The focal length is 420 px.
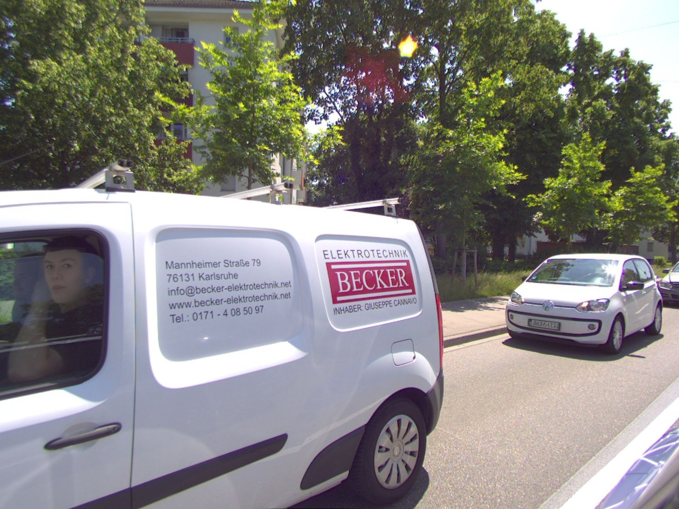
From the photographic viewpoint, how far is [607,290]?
6652 millimetres

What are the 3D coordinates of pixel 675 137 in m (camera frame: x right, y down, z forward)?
(24.61, -8.29, 32.43)

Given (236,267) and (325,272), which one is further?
(325,272)

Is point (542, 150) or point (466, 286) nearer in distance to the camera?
point (466, 286)

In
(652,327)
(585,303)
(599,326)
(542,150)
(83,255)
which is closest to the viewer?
(83,255)

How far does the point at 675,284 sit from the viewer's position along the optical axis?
499 inches

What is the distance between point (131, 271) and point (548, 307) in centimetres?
680

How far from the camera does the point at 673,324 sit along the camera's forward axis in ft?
30.0

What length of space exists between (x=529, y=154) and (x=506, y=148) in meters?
1.21

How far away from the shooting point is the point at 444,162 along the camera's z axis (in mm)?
13498

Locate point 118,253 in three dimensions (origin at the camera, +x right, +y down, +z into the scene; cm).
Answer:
(-85, 0, 157)

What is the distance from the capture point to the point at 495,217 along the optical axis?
25096mm

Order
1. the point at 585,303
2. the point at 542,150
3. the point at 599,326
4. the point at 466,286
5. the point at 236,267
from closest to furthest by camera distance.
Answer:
the point at 236,267, the point at 599,326, the point at 585,303, the point at 466,286, the point at 542,150

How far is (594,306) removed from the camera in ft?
22.1

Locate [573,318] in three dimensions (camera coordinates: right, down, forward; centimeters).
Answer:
(353, 93, 663)

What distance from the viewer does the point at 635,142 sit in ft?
103

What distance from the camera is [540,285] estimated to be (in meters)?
7.35

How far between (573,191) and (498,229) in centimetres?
1116

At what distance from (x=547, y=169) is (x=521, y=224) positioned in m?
3.25

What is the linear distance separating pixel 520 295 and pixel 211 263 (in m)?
6.82

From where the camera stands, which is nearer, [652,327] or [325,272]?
[325,272]

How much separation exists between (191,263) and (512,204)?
26.0 metres

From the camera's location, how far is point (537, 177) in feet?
80.3
